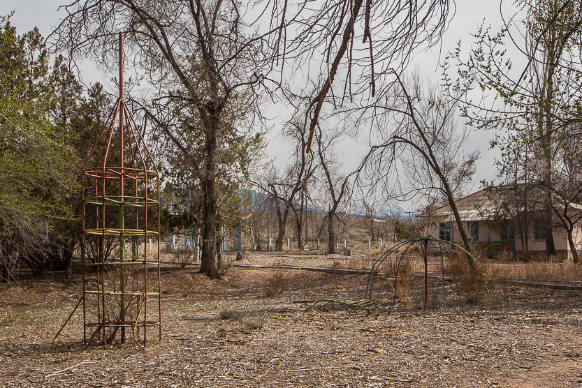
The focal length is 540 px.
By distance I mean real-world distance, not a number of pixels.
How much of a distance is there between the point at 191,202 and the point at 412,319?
9.39 meters

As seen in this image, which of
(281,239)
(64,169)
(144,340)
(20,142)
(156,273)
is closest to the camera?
(144,340)

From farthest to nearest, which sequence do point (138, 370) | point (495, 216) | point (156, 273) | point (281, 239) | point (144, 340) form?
point (281, 239) → point (495, 216) → point (156, 273) → point (144, 340) → point (138, 370)

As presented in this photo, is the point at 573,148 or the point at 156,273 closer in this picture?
the point at 573,148

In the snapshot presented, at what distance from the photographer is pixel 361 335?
6565mm

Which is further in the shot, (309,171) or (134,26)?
(309,171)

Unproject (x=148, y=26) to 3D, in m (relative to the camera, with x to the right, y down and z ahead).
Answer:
(-3.40, -4.00, 12.79)

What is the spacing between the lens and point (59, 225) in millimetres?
13584

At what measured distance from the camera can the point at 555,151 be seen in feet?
17.0

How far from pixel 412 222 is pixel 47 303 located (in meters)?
31.2

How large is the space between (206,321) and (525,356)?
182 inches

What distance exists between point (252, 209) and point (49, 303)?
13755mm

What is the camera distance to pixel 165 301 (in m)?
11.5

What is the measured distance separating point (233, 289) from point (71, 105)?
7.19m

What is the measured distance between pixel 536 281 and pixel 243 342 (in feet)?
28.0

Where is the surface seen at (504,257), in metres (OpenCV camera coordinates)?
(9.28, 2.77, 23.15)

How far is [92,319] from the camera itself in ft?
27.2

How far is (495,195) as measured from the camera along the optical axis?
25212 millimetres

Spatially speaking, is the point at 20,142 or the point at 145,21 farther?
the point at 145,21

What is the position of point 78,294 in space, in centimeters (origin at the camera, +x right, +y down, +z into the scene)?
(-497, 236, 1263)

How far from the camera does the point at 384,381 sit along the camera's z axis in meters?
4.39

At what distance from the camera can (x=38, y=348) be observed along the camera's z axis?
19.8 feet

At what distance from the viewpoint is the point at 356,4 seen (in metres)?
2.76
